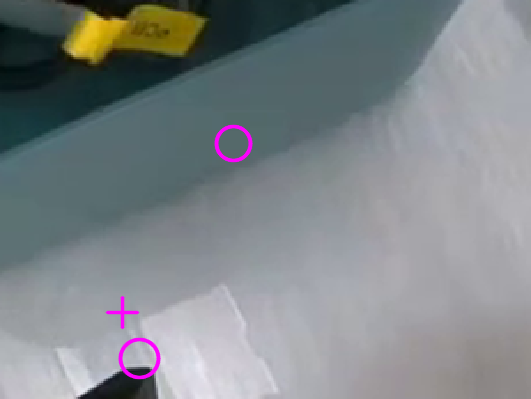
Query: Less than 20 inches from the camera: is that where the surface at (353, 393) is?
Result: yes
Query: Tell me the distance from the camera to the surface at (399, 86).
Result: Approximately 10.7 inches.
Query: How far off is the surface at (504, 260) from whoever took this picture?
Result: That's 10.6 inches.
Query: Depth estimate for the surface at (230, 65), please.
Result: Roughly 6.5 inches.
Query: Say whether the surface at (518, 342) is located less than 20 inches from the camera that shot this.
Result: yes
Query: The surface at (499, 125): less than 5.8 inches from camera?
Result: no
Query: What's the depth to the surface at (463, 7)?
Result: I'd estimate 11.6 inches.
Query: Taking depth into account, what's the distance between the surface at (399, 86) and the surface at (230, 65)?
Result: It's about 4.8 inches.
